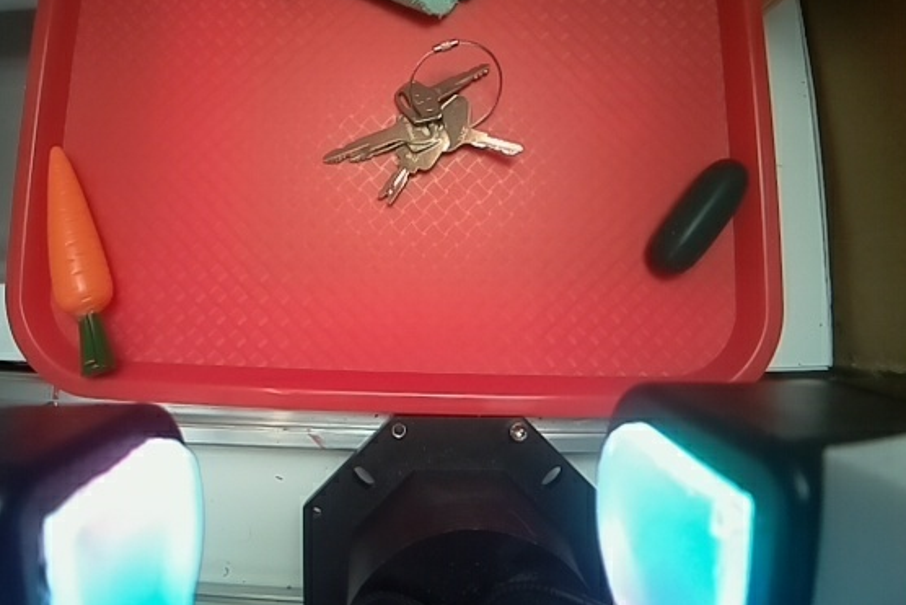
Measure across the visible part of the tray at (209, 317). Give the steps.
Actual size ≈ 42.0 cm
Edge pixels: (24, 130), (771, 150)
Size in the image = √((771 − 24)² + (150 − 130)²) = 747 px
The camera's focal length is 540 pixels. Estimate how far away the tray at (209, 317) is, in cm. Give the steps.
Depth = focal length × actual size / size in the image = 540 × 42.0 / 747 = 30.4 cm
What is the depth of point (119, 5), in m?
0.32
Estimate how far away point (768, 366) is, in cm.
29.0
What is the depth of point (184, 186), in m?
0.30
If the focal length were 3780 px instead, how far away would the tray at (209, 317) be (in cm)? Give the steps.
Depth = focal length × actual size / size in the image = 3780 × 42.0 / 747 = 212.5 cm
